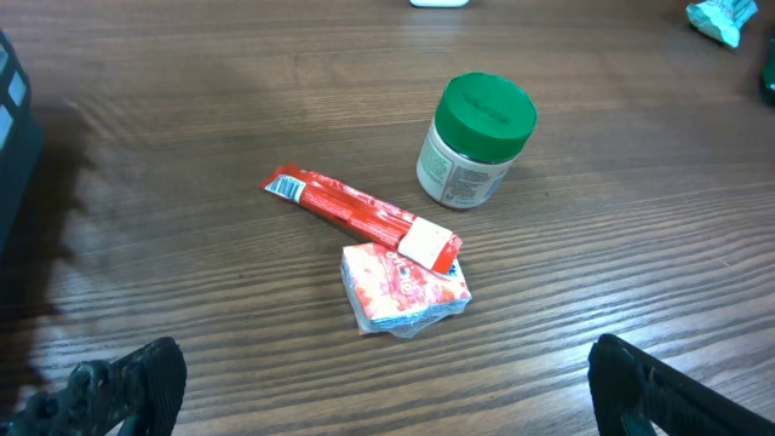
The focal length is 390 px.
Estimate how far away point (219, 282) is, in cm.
25.1
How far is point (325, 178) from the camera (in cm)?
28.0
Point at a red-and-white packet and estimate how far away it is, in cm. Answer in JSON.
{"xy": [407, 234], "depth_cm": 25.1}
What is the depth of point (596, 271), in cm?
30.8
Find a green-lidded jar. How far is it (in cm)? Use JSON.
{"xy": [486, 119], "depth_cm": 25.5}
